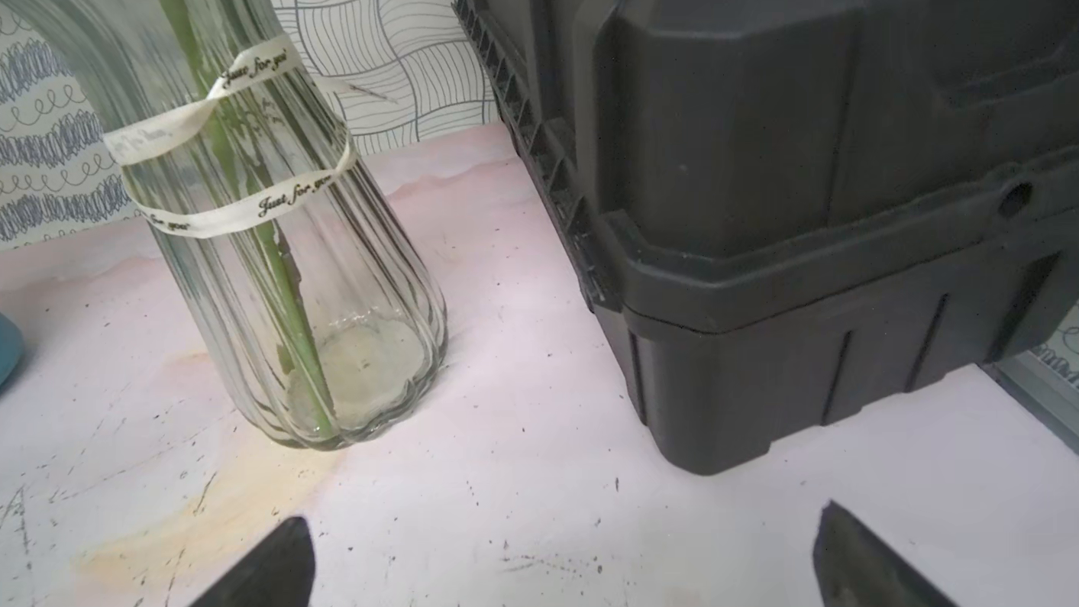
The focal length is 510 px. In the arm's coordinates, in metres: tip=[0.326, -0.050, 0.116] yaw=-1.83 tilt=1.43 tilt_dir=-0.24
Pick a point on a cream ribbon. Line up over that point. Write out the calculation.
Cream ribbon: at (228, 214)
Where the gripper would land: below the picture
Offset right in the picture ≈ -0.108 m
Offset up in the picture ≈ 0.096 m
Picture right, in the arm's axes = (cos(yaw), sin(yaw)) = (cos(-1.83), sin(-1.83)) = (-0.256, -0.967)
Picture up, in the arm's axes = (-sin(yaw), cos(yaw)) = (0.967, -0.256)
Move = offset right · picture right + offset up · picture up = -0.108 · (-0.256, -0.967) + 0.096 · (0.967, -0.256) = (0.120, 0.080) m
New position = tip + move = (0.326, -0.050) + (0.120, 0.080) = (0.446, 0.030) m
Distance to move = √(0.120² + 0.080²) = 0.144 m
Lined up already (within 0.02 m)? 0.144 ≥ 0.02, so no
